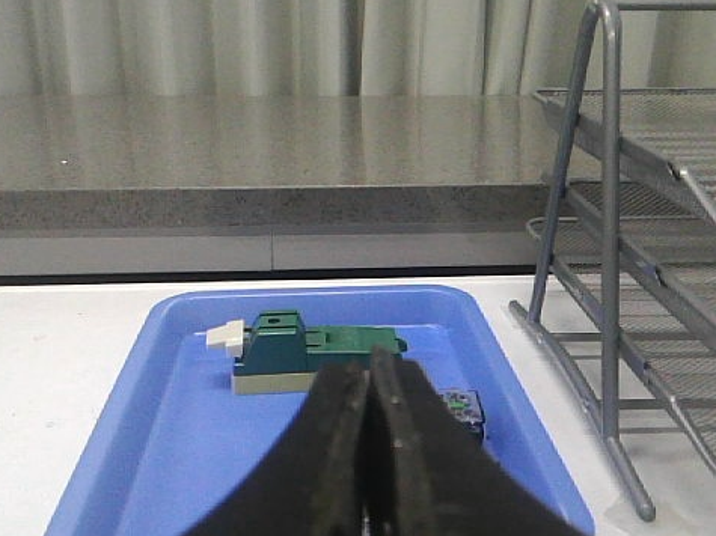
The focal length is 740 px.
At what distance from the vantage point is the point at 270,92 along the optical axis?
4.267 ft

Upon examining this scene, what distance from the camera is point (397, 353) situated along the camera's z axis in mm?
517

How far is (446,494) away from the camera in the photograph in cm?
7.6

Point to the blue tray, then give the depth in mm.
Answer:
(172,440), 476 mm

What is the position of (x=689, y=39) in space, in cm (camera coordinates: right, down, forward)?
(60.8, -41.9, 134.3)

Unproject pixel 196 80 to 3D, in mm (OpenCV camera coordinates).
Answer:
(-287, -334, 1312)

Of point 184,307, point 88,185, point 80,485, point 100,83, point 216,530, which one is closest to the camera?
point 216,530

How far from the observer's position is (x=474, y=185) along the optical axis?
709 millimetres

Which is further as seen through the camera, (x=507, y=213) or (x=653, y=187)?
(x=507, y=213)

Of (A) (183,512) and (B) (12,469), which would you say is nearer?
(A) (183,512)

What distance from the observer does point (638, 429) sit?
0.490 m

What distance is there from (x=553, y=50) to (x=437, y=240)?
29.43 inches

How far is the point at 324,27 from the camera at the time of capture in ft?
4.181

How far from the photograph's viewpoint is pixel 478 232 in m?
0.727

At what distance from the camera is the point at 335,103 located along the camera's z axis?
1.218m

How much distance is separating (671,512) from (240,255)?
0.450 m

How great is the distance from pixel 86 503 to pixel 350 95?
1.015 metres

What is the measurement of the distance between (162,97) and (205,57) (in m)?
0.112
